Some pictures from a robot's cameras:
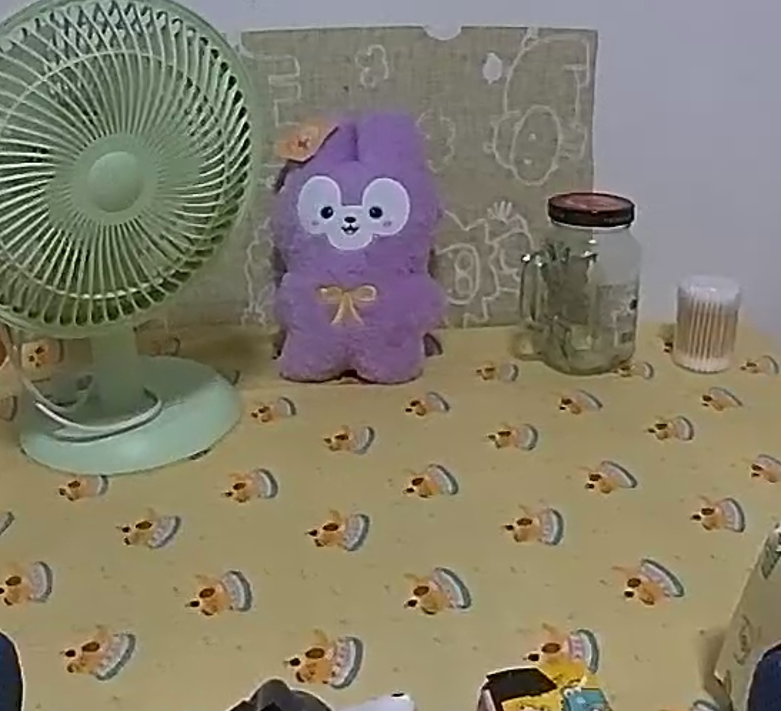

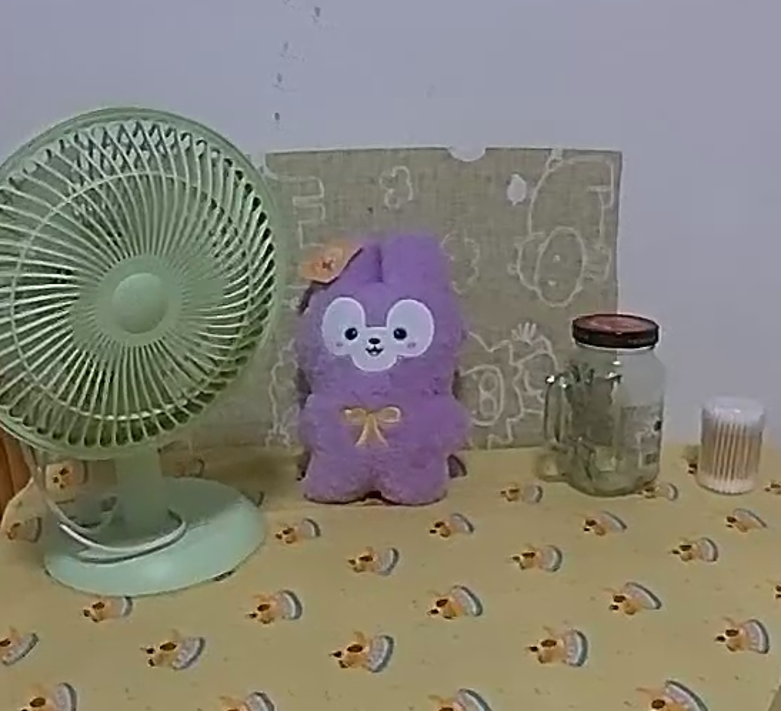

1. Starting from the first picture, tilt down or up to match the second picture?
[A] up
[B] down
[A]
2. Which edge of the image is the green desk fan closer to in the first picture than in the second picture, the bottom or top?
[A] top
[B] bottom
[A]
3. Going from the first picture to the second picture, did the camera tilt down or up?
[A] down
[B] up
[B]
